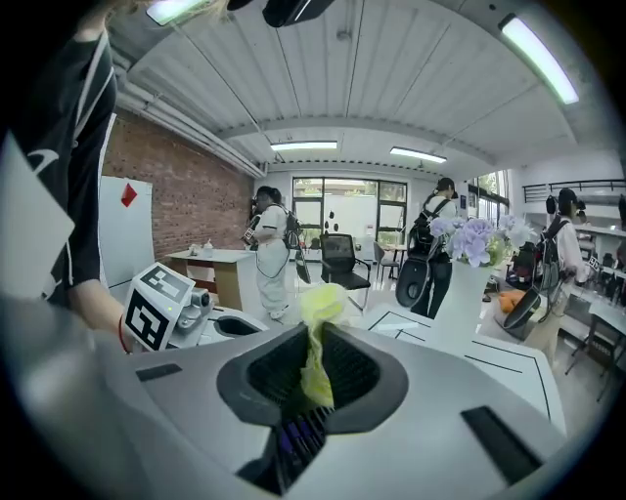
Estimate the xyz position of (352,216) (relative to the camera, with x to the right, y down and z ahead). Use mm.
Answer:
(1055, -1029, 4126)

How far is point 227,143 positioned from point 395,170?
4238 mm

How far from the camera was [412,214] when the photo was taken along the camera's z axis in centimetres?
382.5

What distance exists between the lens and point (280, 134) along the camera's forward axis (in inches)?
94.28

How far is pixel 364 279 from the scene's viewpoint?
5.808ft

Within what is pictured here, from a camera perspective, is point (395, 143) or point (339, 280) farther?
point (395, 143)

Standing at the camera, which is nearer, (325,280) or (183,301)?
(183,301)

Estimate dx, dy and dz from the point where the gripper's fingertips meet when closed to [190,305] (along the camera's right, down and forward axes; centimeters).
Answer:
(-15.1, 1.4, 3.9)

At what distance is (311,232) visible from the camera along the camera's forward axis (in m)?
4.308

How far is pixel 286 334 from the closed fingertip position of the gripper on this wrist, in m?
0.021

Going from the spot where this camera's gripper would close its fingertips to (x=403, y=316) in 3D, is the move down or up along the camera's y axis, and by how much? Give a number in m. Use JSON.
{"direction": "down", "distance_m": 0.165}

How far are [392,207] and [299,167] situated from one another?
115.18 inches

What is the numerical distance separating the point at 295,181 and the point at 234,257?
330.9 centimetres

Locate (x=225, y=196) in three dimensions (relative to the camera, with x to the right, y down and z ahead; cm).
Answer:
(-197.8, -120.3, 280.6)

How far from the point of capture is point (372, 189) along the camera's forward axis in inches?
154.33

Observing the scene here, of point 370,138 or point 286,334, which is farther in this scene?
point 370,138

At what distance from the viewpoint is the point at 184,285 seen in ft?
0.490

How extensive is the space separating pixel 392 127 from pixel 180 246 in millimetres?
3937

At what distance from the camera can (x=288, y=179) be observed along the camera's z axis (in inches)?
153.24

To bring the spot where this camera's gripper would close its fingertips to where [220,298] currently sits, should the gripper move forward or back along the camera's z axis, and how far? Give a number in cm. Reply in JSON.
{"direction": "forward", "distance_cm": 135.0}

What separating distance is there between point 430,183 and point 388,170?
1.419 m

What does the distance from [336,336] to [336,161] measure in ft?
14.543

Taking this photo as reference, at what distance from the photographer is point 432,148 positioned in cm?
221.0

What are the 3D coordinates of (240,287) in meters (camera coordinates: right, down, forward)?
(-0.803, 0.380, 1.432)

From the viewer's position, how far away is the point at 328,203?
13.421ft

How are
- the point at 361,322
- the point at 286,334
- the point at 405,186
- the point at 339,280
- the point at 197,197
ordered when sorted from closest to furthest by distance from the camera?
1. the point at 286,334
2. the point at 361,322
3. the point at 339,280
4. the point at 197,197
5. the point at 405,186

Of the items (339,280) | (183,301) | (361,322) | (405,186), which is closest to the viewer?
(183,301)
